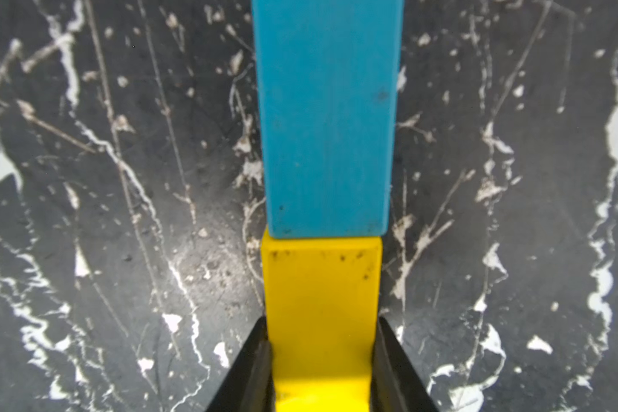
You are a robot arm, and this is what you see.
- viewer distance to the flat yellow rectangular bar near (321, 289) (centimetres): 7.3
- lateral and vertical end effector move to the flat yellow rectangular bar (centimetres; use signs: + is right and up): [-0.2, 2.9]
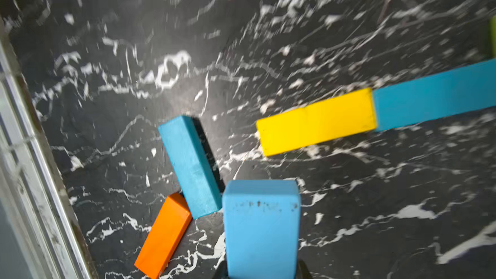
- viewer distance to the light blue block near (261, 233) (centimetres): 6.6
- lateral and vertical end effector move to the light blue block near (261, 233) (centimetres; positive means right and up): [-0.1, 3.7]
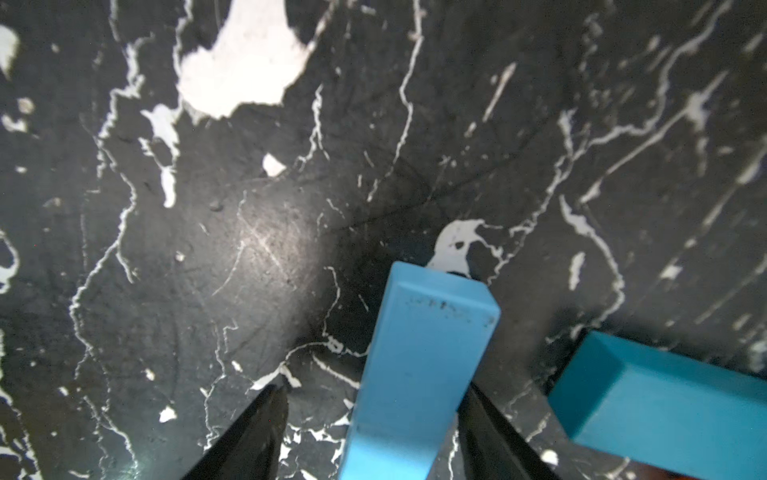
- viewer distance to the light blue block near (424, 353) (centimetres): 7.2
- lateral and vertical end effector move to the light blue block near (424, 353) (centimetres; use signs: + is right and up): [1.3, 3.1]
